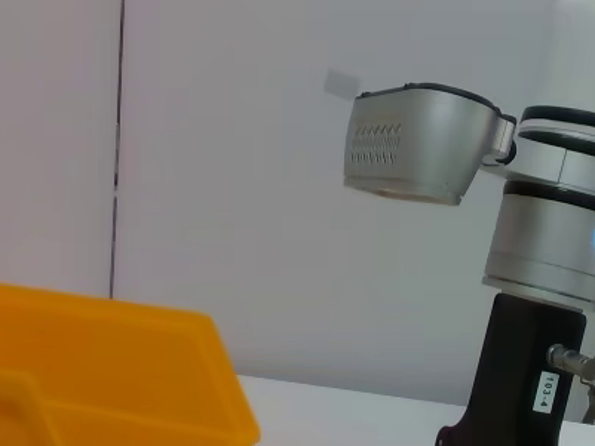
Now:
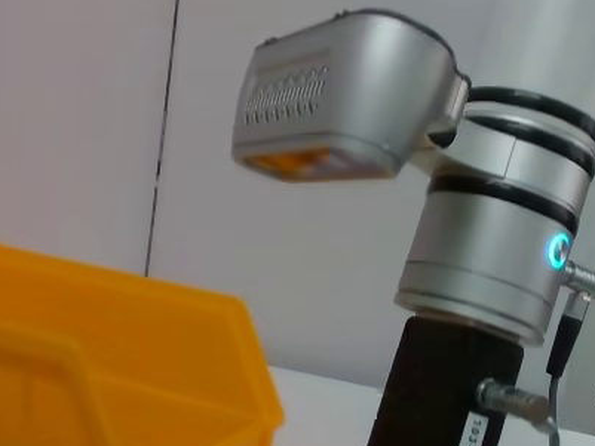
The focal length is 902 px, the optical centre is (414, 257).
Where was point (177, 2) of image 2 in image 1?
[122, 9]
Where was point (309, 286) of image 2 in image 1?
[280, 292]
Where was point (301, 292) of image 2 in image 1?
[273, 298]
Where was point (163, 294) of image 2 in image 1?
[125, 314]
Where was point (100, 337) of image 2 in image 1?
[61, 363]
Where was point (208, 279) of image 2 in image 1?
[175, 291]
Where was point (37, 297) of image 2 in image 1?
out of view
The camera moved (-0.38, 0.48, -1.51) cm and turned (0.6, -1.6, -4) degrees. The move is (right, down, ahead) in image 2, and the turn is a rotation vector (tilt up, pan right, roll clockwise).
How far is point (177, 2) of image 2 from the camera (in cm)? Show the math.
Match in image 1: (122, 9)
Lens distortion: small
Corrected for the turn = (122, 9) rotated by (-0.6, 1.6, 4) degrees = (168, 2)
Disparity in x = 168 - 177 = -9 px, too small to triangulate
Depth ~ 79.2 cm
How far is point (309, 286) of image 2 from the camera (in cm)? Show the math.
Match in image 1: (280, 292)
Lens distortion: small
Corrected for the turn = (280, 292) rotated by (-0.6, 1.6, 4) degrees = (303, 293)
Disparity in y = 293 - 286 = 7 px, too small to triangulate
Depth ~ 80.7 cm
